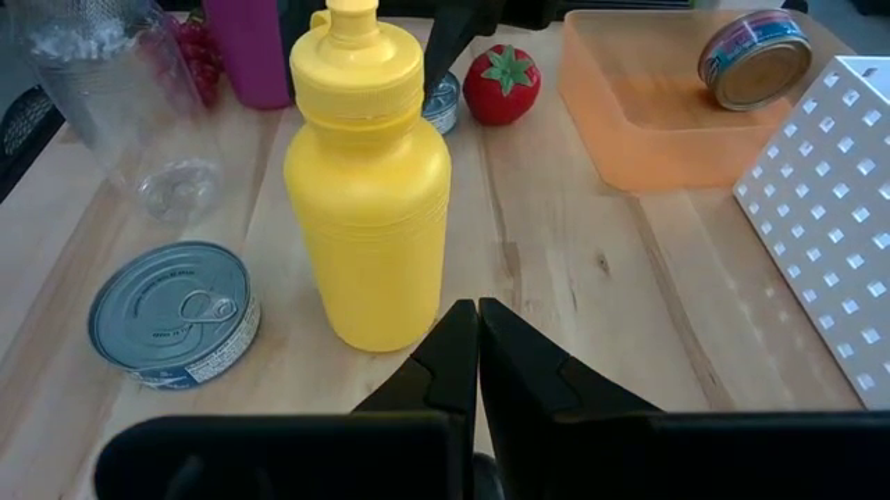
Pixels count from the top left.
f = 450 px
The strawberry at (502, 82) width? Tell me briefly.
My estimate is 2.6 inches.
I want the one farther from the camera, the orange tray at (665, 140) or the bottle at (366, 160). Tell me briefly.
The orange tray.
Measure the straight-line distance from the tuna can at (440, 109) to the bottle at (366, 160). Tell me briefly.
Just about 8.8 inches.
